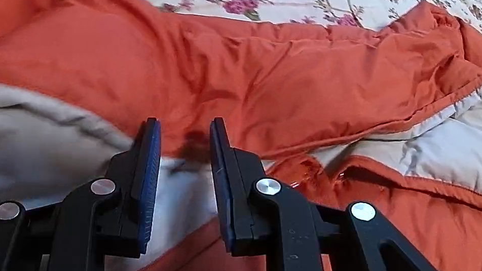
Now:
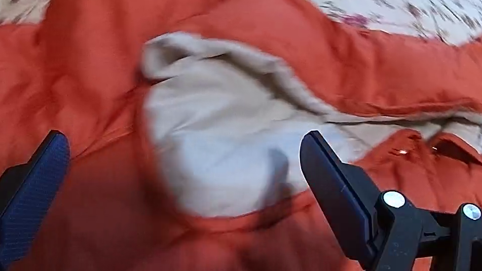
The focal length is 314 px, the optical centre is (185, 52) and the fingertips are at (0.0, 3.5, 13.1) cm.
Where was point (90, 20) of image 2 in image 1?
out of view
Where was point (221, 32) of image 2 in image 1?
[11, 74]
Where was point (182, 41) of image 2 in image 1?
out of view
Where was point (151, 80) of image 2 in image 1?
out of view
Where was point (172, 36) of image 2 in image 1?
out of view
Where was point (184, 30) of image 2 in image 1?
out of view
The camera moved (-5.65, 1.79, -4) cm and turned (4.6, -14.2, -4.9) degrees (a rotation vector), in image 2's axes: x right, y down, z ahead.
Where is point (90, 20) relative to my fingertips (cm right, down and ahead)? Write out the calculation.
Same point in image 1: out of view, so can't triangulate
Depth by eye ~ 18.7 cm
Right of the camera ~ -5.8 cm
Down from the camera ~ -2.0 cm
Offset = (right, down, depth) - fingertips = (-5.8, -2.0, 18.7) - (0.0, 3.5, 13.1) = (-5.8, -5.5, 5.6) cm
If I closed now, would that point be between the fingertips? no
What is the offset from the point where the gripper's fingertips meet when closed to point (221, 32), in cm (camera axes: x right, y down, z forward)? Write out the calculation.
Same point in image 1: (11, 74)
Lens distortion: too large to triangulate
Depth by eye ~ 14.9 cm
Right of the camera = (x - centre x) * depth / focal length = (221 - 185) * 14.9 / 314 = 1.7 cm
Down from the camera = (y - centre y) * depth / focal length = (32 - 52) * 14.9 / 314 = -0.9 cm
Offset = (right, down, depth) - fingertips = (1.7, -0.9, 14.9) - (0.0, 3.5, 13.1) = (1.7, -4.4, 1.8) cm
If I closed now, would that point be between the fingertips? no
